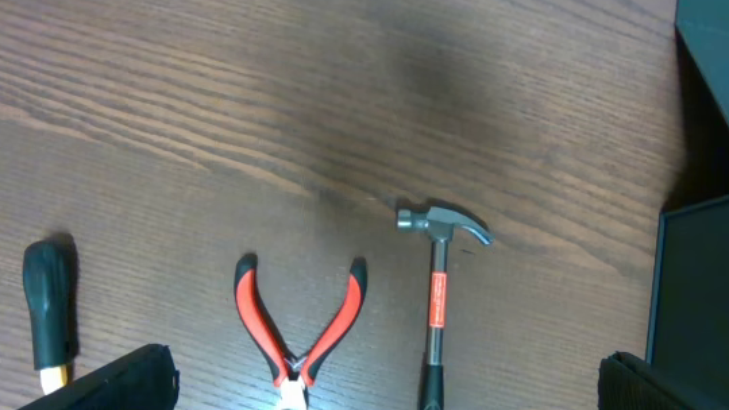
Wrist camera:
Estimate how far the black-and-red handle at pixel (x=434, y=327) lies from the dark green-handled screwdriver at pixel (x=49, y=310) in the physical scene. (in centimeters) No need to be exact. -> approx 23 centimeters
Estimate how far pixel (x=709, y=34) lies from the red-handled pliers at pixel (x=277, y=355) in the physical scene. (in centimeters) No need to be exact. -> approx 41 centimeters
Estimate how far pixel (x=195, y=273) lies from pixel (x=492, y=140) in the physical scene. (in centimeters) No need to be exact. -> approx 23 centimeters
